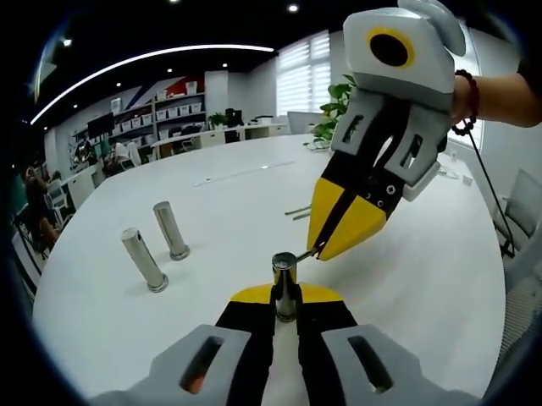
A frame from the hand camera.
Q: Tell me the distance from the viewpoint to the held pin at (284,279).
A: 97 millimeters
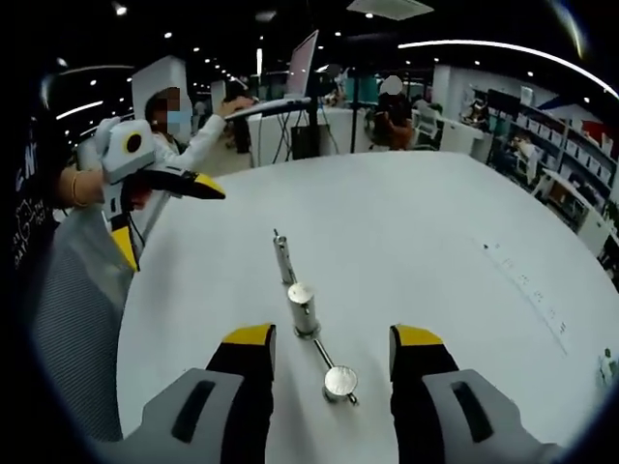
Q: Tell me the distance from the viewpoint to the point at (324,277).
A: 243 millimeters
